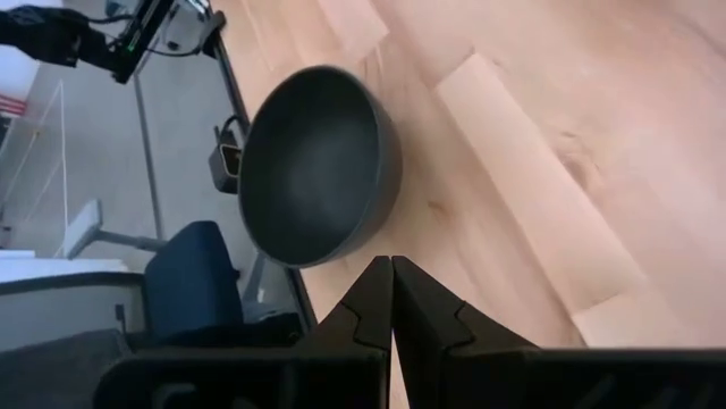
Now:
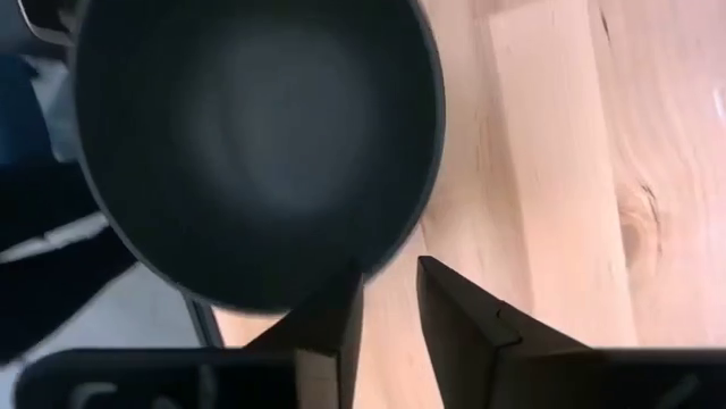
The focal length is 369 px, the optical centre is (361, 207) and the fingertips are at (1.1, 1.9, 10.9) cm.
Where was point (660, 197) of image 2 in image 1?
[582, 134]
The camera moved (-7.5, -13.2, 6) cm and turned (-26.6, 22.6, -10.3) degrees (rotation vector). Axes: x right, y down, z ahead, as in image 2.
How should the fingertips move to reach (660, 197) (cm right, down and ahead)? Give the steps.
Match in image 1: (582, 134)
Lens distortion: small
Without the rotation = (582, 134) rotated by (26.6, -22.6, 10.3) degrees = (461, -15)
Parallax in y = -15 − 197 = -212 px
Pixels from centre = -15 − 207 = -222 px
Depth = (focal length × move down − pixels from centre × move ahead) / parallax = (369 × (-13.2) − (-222) × 6) / (-212) = (-4870.8 − (-1332)) / (-212) = -3538.8 / (-212) = 16.7 cm
Right of the camera ≈ 13.8 cm
Down from the camera ≈ -0.5 cm
From the fingertips = (right, down, depth) − fingertips = (13.8, -0.5, 16.7) − (1.1, 1.9, 10.9) = (12.7, -2.4, 5.8) cm
Between the fingers? no
